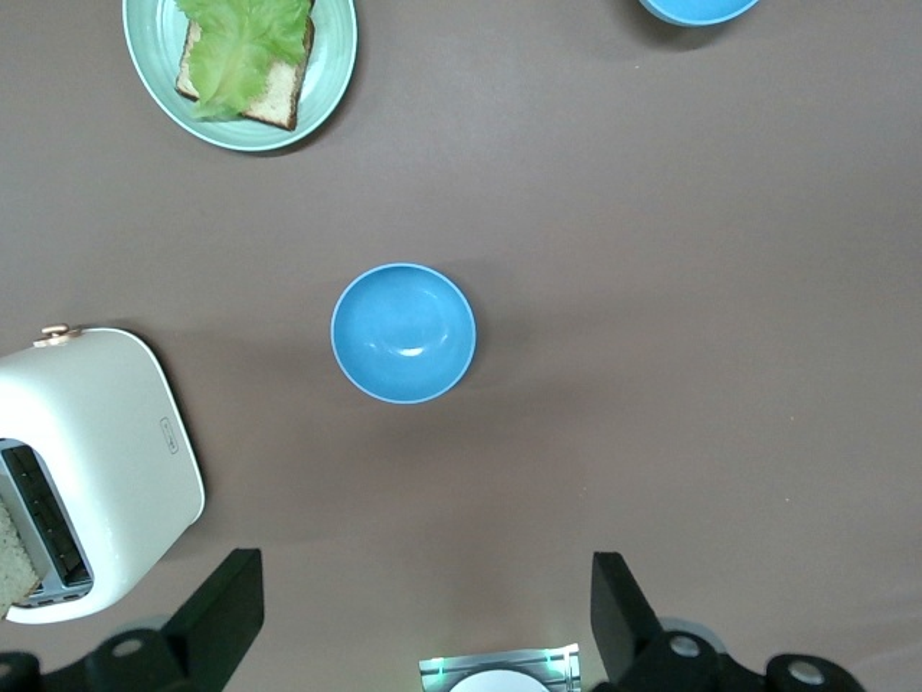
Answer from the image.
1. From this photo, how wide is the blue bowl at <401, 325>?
13.5 cm
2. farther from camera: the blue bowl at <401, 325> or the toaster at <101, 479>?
the blue bowl
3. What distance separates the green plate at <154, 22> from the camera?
48.6 cm
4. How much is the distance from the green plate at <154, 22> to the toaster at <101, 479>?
39.7 cm
